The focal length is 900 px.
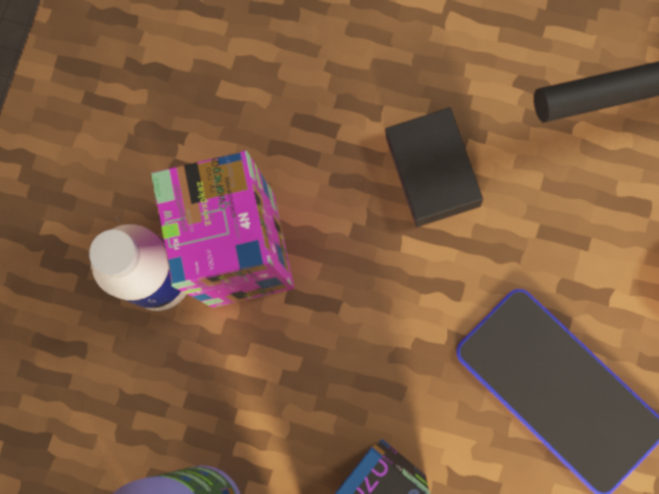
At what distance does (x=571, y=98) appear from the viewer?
1.794ft

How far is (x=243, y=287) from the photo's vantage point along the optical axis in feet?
2.08

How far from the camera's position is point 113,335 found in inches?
27.24

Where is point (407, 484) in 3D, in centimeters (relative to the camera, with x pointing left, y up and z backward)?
(-4.1, -12.6, -47.7)

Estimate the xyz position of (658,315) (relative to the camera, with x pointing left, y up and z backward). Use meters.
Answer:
(-0.242, -0.050, -0.657)

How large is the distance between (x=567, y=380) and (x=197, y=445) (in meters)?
0.28

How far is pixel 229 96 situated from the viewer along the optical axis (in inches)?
28.30

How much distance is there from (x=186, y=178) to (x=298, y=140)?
0.15 m

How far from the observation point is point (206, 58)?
28.61 inches

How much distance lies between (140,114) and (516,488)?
0.41m

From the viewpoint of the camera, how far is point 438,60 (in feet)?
2.33

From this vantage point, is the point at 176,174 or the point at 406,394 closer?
the point at 176,174

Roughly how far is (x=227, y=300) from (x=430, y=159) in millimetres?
185

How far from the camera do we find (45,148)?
0.72 meters

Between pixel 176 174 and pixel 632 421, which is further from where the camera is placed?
pixel 632 421

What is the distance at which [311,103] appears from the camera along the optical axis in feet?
2.33
